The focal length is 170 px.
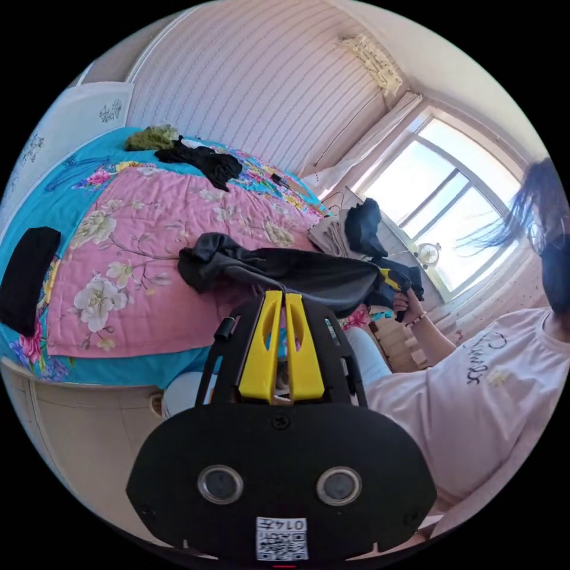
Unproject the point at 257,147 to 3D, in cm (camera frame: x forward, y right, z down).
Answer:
(146.8, -34.0, -161.4)

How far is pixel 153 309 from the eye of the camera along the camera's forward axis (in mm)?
276

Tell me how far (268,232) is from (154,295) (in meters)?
0.53

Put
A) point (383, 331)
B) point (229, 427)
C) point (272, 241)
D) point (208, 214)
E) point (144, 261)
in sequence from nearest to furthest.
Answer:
1. point (229, 427)
2. point (144, 261)
3. point (208, 214)
4. point (272, 241)
5. point (383, 331)

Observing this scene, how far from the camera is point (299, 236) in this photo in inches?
32.83

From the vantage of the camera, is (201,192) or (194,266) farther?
(201,192)

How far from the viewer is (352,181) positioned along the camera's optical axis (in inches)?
74.54

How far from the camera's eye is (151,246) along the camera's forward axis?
0.33 metres

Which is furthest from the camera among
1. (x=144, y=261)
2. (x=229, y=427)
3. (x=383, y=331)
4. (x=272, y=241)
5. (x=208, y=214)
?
(x=383, y=331)

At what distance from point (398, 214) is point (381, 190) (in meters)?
0.42

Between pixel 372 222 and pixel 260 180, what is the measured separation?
0.86 meters

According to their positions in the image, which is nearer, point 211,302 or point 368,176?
point 211,302

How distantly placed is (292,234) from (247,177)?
63.0cm

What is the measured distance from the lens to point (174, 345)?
0.28 m

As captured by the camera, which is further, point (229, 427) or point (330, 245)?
point (330, 245)

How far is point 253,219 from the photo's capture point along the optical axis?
2.250 ft

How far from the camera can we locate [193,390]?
25.7 centimetres

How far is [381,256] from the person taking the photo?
2.463 ft

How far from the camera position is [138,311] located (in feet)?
0.83

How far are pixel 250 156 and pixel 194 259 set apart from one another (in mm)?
1723

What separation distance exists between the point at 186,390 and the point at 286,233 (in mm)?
725

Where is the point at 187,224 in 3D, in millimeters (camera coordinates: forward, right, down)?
(446, -313, -204)

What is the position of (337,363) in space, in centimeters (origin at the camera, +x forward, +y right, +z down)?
(7.0, 2.3, 3.4)
